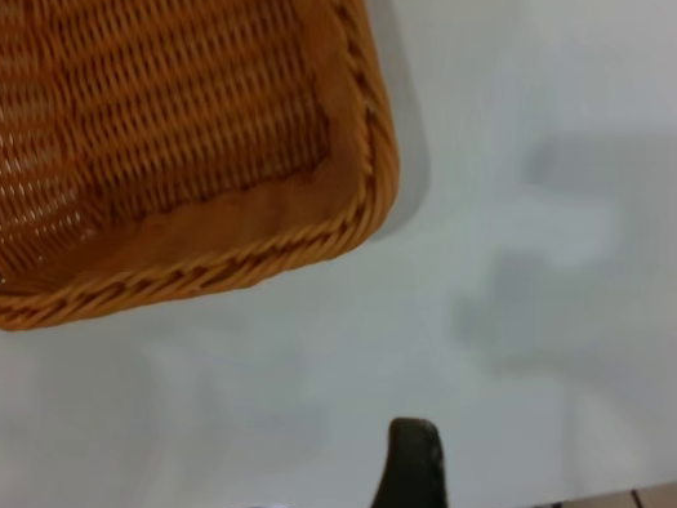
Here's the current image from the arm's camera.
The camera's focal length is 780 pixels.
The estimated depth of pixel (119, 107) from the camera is 39.6 cm.
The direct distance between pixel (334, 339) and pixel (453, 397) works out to 6.4 cm.
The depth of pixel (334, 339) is 38.9 cm.
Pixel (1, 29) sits 38.3 cm from the camera.
